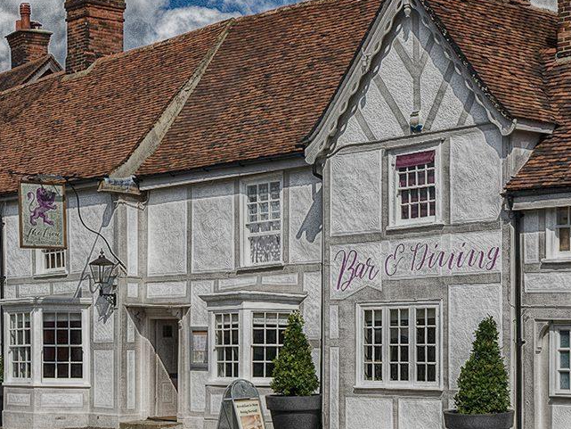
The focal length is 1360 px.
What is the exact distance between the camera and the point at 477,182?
21735mm

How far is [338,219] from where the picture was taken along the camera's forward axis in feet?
79.1

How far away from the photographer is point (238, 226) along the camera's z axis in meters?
26.7

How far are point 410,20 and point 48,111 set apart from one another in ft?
48.3

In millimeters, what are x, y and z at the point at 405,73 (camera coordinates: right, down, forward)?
(2040, -2389, 23004)

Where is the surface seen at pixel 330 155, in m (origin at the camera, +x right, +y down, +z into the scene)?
(0.81, -1.05, 24.19)

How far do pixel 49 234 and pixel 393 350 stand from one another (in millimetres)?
9539

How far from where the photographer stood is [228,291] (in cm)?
2661

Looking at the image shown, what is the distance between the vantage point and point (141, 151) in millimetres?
29497

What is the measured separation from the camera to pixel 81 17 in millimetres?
36767

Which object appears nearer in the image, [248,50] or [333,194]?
[333,194]

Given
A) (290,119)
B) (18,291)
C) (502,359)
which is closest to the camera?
(502,359)

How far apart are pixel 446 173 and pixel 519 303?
8.43 ft

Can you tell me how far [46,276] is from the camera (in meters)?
30.8

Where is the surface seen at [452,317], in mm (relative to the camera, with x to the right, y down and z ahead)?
(2708, 1671, 21965)

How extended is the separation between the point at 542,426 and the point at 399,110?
19.3 ft

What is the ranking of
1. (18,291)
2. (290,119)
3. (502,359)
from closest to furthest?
1. (502,359)
2. (290,119)
3. (18,291)

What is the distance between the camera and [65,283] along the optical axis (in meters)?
30.4

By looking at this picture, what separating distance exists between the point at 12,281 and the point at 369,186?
38.2ft

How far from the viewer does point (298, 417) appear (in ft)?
78.6

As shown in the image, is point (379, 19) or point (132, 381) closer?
point (379, 19)

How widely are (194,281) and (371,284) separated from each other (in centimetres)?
551
